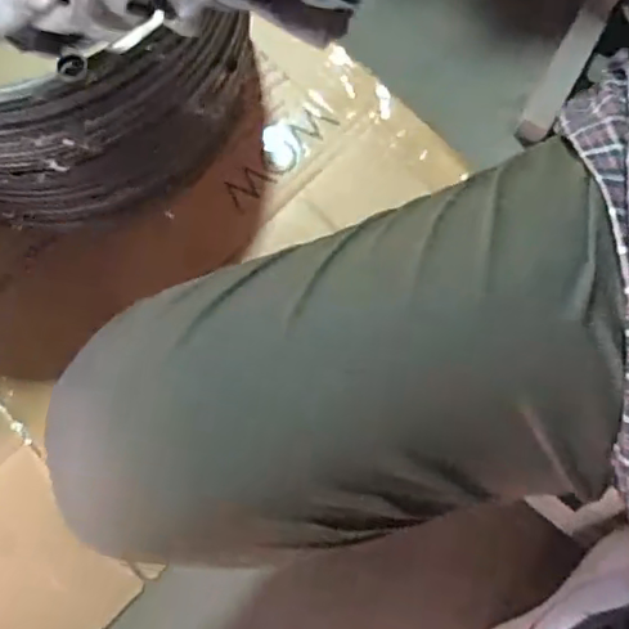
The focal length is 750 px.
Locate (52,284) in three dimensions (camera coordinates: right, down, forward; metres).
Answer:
(-0.309, -0.035, 0.862)

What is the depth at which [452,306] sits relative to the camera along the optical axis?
34.6 cm

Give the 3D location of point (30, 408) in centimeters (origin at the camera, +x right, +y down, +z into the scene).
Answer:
(-29.2, 9.5, 76.7)

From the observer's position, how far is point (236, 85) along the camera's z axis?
0.737m

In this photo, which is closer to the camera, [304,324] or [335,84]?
[304,324]

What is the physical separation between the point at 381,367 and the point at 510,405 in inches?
2.54

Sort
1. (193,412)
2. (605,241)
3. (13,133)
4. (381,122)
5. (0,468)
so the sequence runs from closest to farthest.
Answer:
(193,412) → (605,241) → (13,133) → (0,468) → (381,122)

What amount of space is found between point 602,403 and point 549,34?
0.610 meters

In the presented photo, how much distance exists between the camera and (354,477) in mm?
347

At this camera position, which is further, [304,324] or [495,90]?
[495,90]

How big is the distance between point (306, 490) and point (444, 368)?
0.081m

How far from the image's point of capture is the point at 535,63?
85.0 cm

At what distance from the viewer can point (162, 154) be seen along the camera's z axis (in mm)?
698

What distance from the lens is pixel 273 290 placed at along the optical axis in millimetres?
349

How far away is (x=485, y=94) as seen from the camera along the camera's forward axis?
0.854m

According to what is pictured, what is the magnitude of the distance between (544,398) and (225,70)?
0.445 metres

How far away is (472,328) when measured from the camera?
347 mm

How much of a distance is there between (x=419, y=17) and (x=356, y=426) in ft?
2.076

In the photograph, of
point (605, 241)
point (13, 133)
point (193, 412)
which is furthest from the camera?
point (13, 133)

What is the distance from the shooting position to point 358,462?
342 mm

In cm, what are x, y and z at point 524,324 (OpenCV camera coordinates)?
(9.3, 0.3, 35.1)

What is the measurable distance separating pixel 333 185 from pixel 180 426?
0.546m

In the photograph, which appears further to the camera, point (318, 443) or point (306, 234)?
point (306, 234)
